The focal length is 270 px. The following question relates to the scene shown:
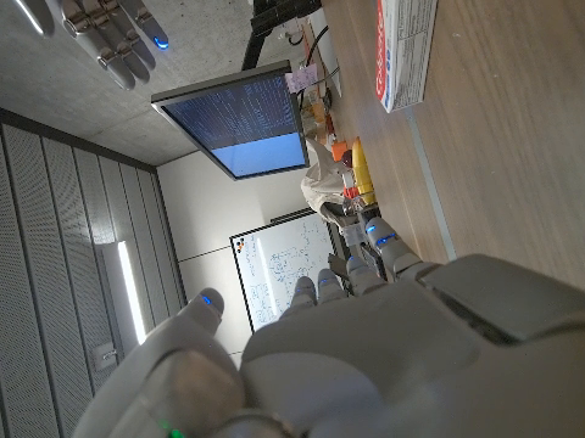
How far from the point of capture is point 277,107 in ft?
2.58

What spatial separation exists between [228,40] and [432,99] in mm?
1409

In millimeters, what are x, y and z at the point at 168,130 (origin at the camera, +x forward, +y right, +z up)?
(1977, -931, 601)

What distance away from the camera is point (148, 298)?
194.4 centimetres

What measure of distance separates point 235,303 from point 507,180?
7.649 feet

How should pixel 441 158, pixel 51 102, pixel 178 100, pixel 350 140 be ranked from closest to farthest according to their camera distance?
pixel 441 158, pixel 178 100, pixel 350 140, pixel 51 102

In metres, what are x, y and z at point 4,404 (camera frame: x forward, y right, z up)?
(0.976, -1.174, -0.696)

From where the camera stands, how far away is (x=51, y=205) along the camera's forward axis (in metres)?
1.41

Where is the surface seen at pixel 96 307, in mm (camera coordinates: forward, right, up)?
(1504, -1174, -488)

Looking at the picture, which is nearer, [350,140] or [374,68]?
[374,68]

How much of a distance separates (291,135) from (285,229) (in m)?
1.13

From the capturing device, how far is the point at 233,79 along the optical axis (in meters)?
0.66

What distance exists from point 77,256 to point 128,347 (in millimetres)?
609

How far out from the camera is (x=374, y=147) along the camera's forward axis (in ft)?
1.48

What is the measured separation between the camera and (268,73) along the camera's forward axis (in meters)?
0.66

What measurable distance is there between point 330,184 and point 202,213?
1.43m

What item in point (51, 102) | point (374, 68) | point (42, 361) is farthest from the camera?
point (51, 102)

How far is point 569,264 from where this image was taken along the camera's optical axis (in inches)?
5.54

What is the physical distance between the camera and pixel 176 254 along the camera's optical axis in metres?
2.43

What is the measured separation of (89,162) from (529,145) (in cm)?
222.7

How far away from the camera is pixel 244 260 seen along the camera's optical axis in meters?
2.08

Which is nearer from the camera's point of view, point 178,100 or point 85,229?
point 178,100
